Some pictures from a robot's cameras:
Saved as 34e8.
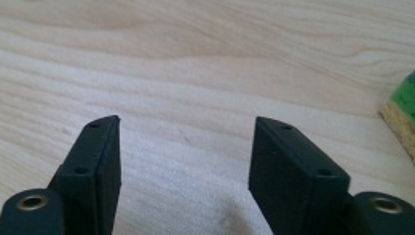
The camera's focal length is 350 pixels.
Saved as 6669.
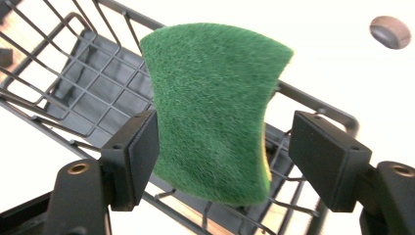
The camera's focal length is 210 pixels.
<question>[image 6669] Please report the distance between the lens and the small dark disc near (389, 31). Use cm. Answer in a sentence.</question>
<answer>Measured from the camera, the small dark disc near (389, 31) is 27.1 centimetres away.</answer>
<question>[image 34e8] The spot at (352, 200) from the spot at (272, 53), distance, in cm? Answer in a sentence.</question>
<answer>The actual distance between the spot at (352, 200) and the spot at (272, 53) is close to 10.0 centimetres.</answer>
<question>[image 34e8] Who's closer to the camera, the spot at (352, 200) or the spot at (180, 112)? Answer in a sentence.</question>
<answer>Comparing the spot at (352, 200) and the spot at (180, 112), the smaller distance from the camera belongs to the spot at (352, 200).</answer>
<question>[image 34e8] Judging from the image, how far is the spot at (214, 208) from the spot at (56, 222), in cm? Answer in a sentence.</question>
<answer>The estimated distance from the spot at (56, 222) to the spot at (214, 208) is 6.8 centimetres.</answer>
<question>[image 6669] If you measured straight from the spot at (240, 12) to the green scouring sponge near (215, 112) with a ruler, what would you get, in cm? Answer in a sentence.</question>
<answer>Between the spot at (240, 12) and the green scouring sponge near (215, 112), the distance is 20.0 centimetres.</answer>
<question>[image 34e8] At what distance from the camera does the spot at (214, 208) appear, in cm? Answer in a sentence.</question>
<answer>The spot at (214, 208) appears at a camera distance of 11.8 centimetres.</answer>
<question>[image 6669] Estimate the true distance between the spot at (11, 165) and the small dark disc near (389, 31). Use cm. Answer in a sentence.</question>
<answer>From the spot at (11, 165) to the small dark disc near (389, 31) it is 45.7 centimetres.</answer>
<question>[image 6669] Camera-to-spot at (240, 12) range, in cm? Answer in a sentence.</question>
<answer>Seen from the camera, the spot at (240, 12) lies at a depth of 26.1 centimetres.</answer>
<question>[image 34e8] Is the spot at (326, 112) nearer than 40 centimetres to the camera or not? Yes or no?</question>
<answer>yes</answer>
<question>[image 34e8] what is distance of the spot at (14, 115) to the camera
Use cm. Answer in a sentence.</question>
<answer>The estimated depth of the spot at (14, 115) from the camera is 13.0 centimetres.</answer>
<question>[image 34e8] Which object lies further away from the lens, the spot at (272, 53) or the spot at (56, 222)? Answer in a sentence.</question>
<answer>Measured from the camera, the farther of the spot at (272, 53) and the spot at (56, 222) is the spot at (272, 53).</answer>
